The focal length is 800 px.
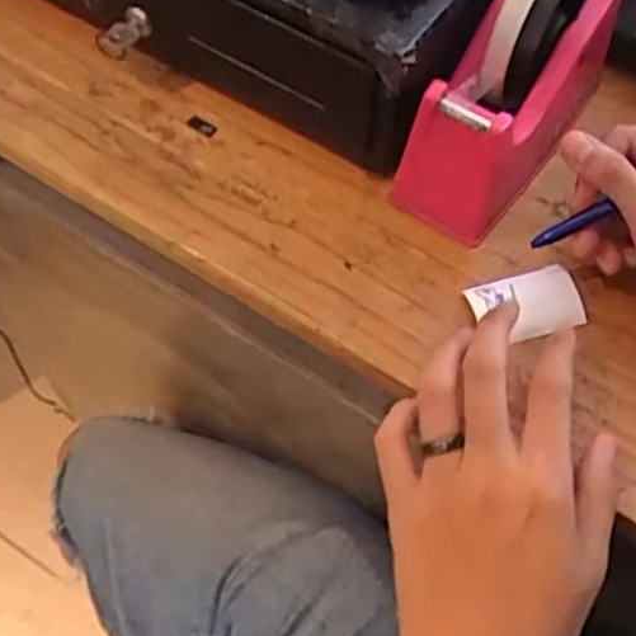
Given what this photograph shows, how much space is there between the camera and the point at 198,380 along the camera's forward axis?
0.571 meters

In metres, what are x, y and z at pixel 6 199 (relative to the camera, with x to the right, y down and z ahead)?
(-0.204, -0.078, 0.536)

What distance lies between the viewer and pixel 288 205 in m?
0.437

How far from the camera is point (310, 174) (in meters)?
0.448

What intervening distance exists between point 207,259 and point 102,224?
0.081 meters

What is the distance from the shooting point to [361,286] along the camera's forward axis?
0.415 metres

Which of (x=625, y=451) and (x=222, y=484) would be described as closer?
(x=625, y=451)

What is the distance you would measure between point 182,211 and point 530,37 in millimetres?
204

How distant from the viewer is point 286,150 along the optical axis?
457 mm

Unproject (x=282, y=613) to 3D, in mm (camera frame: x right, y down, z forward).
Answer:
(-20, 170, 475)

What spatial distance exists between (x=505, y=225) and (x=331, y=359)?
12.1cm

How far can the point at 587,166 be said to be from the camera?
36.9 centimetres

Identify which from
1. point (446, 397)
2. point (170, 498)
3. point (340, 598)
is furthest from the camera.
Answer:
point (170, 498)

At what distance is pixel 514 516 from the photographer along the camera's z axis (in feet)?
1.061

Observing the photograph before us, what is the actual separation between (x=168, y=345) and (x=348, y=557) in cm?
18.6

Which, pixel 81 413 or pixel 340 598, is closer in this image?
pixel 340 598

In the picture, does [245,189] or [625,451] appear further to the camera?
[245,189]

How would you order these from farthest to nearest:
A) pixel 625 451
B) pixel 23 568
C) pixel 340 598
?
pixel 23 568 → pixel 340 598 → pixel 625 451

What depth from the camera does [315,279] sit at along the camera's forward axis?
416 millimetres

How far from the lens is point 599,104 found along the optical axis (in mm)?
482

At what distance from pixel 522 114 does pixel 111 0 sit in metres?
0.253

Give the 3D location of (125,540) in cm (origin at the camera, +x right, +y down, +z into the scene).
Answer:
(-12.7, 14.6, 54.8)

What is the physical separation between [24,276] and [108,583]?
0.241 meters
